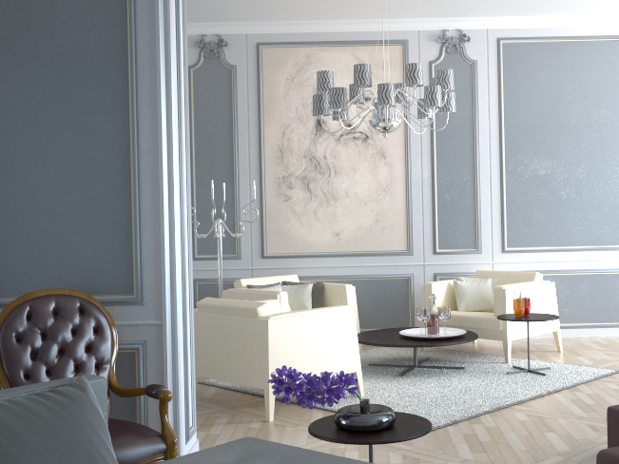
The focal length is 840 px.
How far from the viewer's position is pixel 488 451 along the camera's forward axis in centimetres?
383

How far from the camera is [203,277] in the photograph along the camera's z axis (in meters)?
7.28

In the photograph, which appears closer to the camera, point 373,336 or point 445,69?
point 445,69

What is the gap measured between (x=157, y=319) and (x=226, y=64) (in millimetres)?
4024

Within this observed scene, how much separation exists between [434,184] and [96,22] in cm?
407

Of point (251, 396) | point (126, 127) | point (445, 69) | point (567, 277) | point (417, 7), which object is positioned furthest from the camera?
point (567, 277)

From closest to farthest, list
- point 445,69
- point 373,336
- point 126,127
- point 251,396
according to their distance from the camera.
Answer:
point 126,127 < point 251,396 < point 445,69 < point 373,336

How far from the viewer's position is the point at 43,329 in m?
3.34

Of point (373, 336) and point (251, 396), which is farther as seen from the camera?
point (373, 336)

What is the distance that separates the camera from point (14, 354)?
3254 mm

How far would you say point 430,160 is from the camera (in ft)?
23.4

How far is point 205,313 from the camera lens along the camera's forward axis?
5.03 metres

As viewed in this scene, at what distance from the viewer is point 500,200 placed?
23.4ft

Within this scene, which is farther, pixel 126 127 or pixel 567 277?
pixel 567 277

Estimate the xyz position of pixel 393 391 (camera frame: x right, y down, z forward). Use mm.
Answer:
(513, 974, 5154)

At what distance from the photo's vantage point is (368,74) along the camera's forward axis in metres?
5.36

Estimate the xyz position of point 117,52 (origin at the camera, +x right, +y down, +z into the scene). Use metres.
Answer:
(-0.81, -0.75, 3.60)

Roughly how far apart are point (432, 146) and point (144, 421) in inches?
166

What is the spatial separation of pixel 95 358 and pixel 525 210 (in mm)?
4614

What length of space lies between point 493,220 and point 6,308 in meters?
4.70

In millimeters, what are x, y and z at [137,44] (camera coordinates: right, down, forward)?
(-721, -791, 3592)

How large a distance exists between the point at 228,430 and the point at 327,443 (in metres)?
0.60

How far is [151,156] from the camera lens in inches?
142
